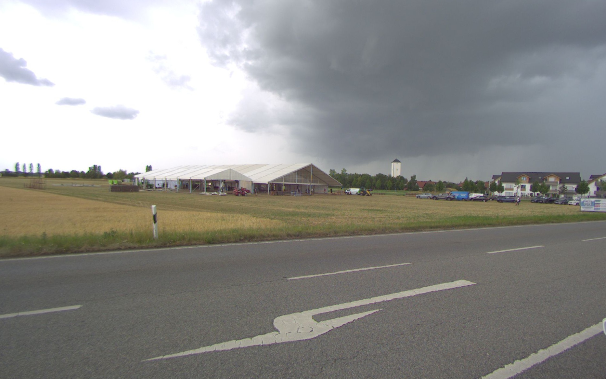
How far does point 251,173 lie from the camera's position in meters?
78.6

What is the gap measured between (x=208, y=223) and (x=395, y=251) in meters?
8.77

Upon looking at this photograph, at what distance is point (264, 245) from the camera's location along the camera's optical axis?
858cm

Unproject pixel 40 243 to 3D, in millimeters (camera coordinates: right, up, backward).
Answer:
(-6086, -1205, -7517)

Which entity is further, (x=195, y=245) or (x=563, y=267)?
(x=195, y=245)

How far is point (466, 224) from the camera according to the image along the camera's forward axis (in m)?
15.1

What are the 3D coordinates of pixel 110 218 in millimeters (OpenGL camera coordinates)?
(-8669, -1257, -14560)

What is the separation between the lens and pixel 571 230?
13.8 metres

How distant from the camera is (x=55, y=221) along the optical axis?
12.8 meters

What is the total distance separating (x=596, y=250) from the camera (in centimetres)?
869

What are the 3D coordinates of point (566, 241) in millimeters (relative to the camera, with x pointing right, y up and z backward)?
(8630, -1628, -10316)

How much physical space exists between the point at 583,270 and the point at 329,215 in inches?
712

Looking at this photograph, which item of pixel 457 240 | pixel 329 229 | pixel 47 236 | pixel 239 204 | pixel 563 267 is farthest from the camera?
pixel 239 204

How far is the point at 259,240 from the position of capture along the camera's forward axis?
9.14 metres

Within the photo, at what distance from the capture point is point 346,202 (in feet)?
149

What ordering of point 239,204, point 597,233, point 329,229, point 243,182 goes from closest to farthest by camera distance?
1. point 329,229
2. point 597,233
3. point 239,204
4. point 243,182

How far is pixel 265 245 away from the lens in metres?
8.49

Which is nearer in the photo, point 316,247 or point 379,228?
point 316,247

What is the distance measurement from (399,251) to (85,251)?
7.43 m

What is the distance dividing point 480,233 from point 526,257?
4.67 m

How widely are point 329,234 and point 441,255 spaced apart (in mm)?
3973

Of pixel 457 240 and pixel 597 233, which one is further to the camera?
pixel 597 233

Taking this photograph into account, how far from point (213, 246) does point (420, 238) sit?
6.47m
